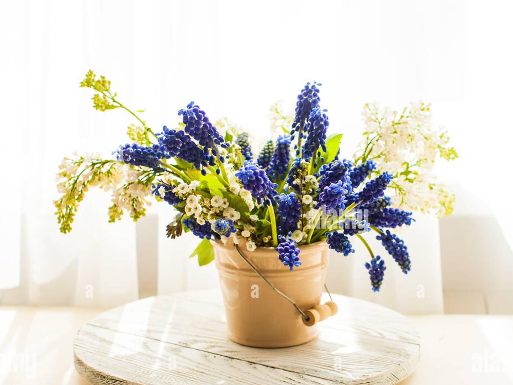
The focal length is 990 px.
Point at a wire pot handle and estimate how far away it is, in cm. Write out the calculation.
Pixel: (306, 314)
Endpoints: (233, 246), (328, 317)
Apparent size = sqrt((328 - 233)^2 + (317 - 246)^2) = 119 px
Real size ≈ 10.5 cm
Depth = focal length * real size / apparent size = 990 * 10.5 / 119 = 87.4 cm
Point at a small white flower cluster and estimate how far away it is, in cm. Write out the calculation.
Pixel: (409, 156)
Endpoints: (376, 105), (440, 215)
Apparent size = sqrt((440 - 376)^2 + (215 - 105)^2) = 127 px
Real size ≈ 11.4 cm
Depth = focal length * real size / apparent size = 990 * 11.4 / 127 = 88.9 cm
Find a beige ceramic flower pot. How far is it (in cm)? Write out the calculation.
Pixel: (265, 303)
Endpoints: (223, 299), (323, 289)
Apparent size = sqrt((323 - 223)^2 + (299 - 289)^2) = 100 px
Real size ≈ 8.8 cm
Depth = focal length * real size / apparent size = 990 * 8.8 / 100 = 87.1 cm
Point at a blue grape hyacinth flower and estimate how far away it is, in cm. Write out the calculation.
Pixel: (305, 106)
Endpoints: (292, 140), (315, 81)
Apparent size = sqrt((315 - 292)^2 + (140 - 81)^2) = 63 px
Real size ≈ 5.4 cm
Depth = focal length * real size / apparent size = 990 * 5.4 / 63 = 84.9 cm
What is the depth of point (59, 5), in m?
1.124
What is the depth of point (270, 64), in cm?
113.0
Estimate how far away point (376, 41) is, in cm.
110.9
